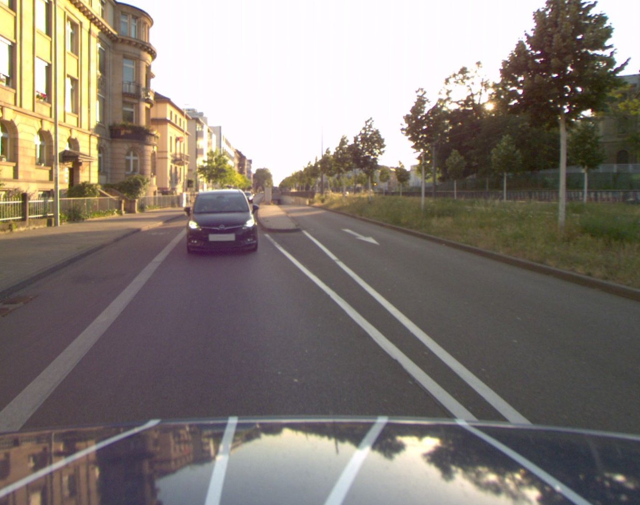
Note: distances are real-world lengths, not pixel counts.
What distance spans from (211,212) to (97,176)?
823 inches

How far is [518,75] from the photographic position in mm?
11663

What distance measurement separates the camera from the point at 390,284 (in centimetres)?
817

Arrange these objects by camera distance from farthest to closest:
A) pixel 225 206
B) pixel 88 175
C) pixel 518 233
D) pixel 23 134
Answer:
pixel 88 175
pixel 23 134
pixel 518 233
pixel 225 206

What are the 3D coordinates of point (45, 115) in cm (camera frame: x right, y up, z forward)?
(-1511, 744, 2121)

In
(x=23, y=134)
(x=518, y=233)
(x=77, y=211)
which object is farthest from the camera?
(x=77, y=211)

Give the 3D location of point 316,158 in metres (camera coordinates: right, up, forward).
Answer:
(-0.98, 12.92, 60.07)

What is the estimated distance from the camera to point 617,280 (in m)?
7.88

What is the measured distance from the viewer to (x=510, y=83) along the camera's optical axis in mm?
11825

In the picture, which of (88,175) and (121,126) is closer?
(88,175)

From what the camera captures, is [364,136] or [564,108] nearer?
[564,108]

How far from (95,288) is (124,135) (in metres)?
28.2

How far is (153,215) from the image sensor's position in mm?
26474

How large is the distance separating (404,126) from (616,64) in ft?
36.2

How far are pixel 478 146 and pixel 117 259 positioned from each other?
265 feet

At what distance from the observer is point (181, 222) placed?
23337 millimetres

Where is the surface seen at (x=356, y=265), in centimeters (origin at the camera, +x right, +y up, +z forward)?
(66, -24, 996)

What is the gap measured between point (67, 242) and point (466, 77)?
256ft

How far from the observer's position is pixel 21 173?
19154mm

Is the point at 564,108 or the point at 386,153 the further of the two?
the point at 386,153

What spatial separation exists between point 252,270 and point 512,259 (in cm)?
530

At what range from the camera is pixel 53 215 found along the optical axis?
1609cm

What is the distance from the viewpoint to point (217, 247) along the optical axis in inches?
405
